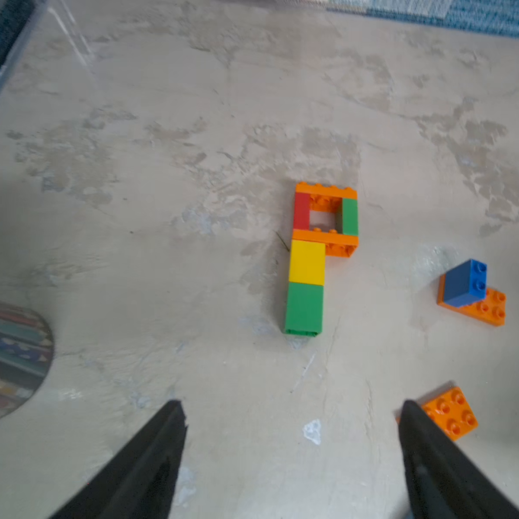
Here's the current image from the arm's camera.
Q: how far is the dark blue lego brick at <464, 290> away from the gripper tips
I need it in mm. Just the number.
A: 231
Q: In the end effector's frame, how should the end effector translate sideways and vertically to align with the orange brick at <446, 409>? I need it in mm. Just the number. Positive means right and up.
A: [134, -141]
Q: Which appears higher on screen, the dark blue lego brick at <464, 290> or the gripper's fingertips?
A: the dark blue lego brick at <464, 290>
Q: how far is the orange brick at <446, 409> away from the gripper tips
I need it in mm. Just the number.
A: 220
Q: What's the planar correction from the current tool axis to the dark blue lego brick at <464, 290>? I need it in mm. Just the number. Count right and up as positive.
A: [156, -61]
